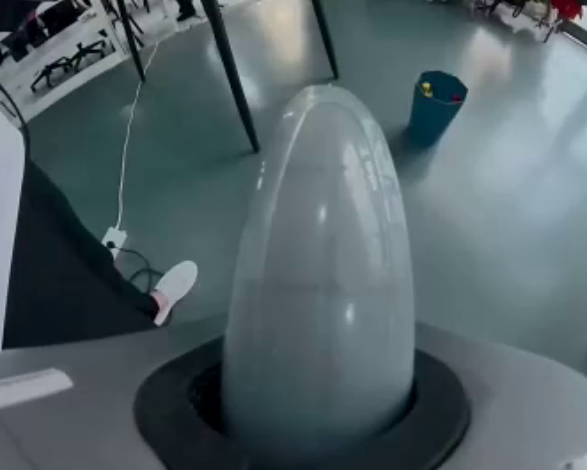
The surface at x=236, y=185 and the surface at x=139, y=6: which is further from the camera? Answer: the surface at x=139, y=6
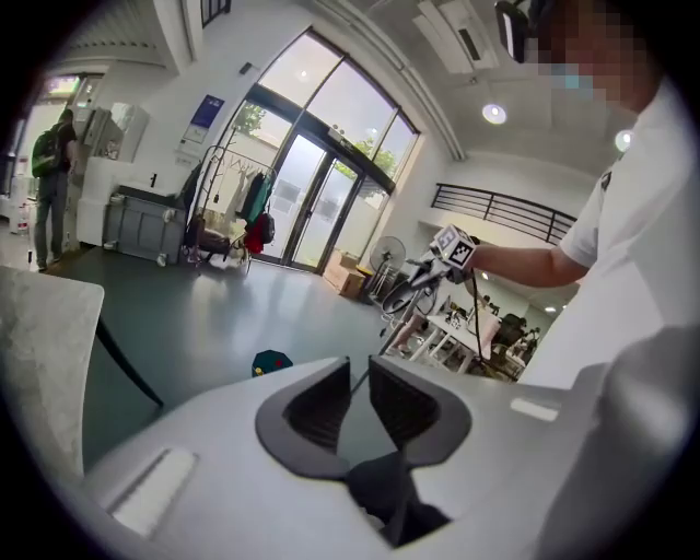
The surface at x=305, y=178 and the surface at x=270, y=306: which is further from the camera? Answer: the surface at x=305, y=178
